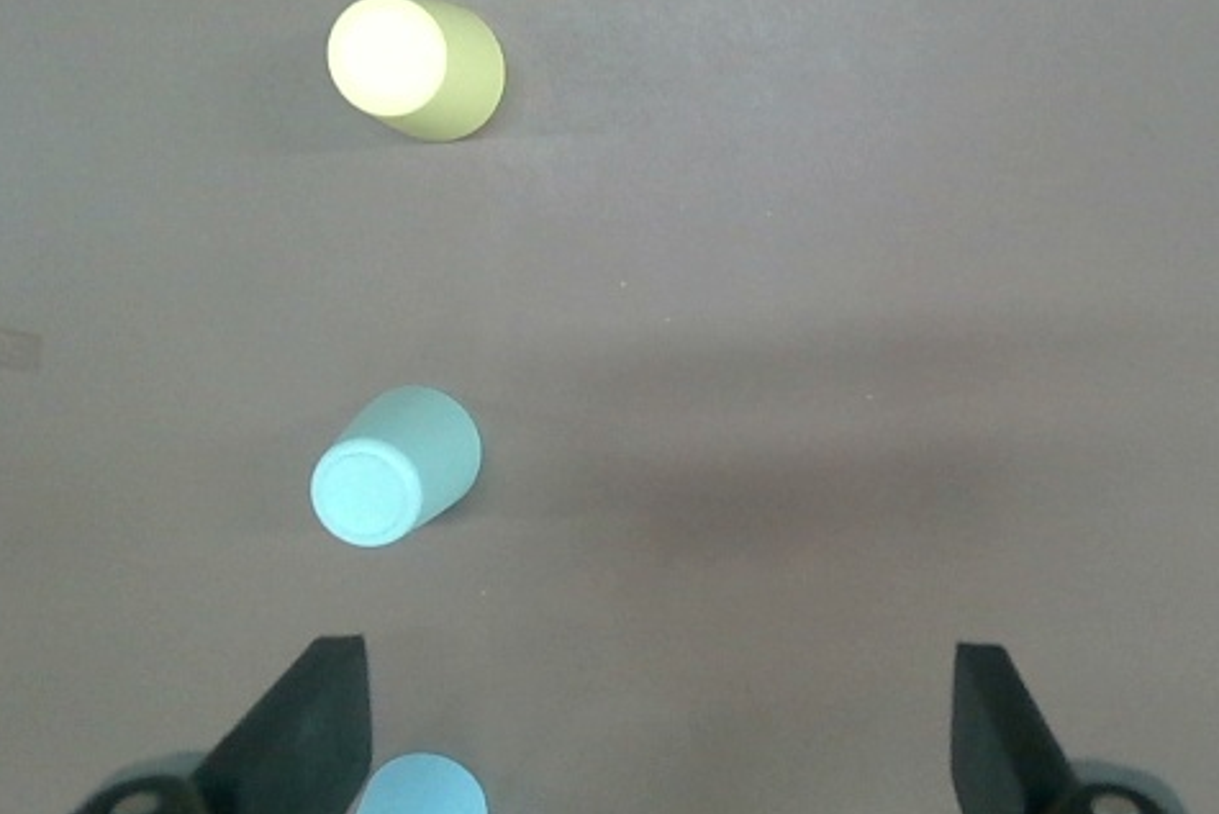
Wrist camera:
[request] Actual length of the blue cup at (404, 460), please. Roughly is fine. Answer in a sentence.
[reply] It measures roughly 10cm.
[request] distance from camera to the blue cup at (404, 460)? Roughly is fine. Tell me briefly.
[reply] Maybe 50cm.
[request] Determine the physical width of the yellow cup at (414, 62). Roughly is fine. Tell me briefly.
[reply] Maybe 6cm.
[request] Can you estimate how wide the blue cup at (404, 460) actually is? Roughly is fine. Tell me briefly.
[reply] Looks like 6cm.
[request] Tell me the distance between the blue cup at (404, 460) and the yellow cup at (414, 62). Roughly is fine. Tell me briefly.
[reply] Looks like 19cm.
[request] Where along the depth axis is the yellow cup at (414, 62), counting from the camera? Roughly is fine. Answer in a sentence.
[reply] I'd say 47cm.
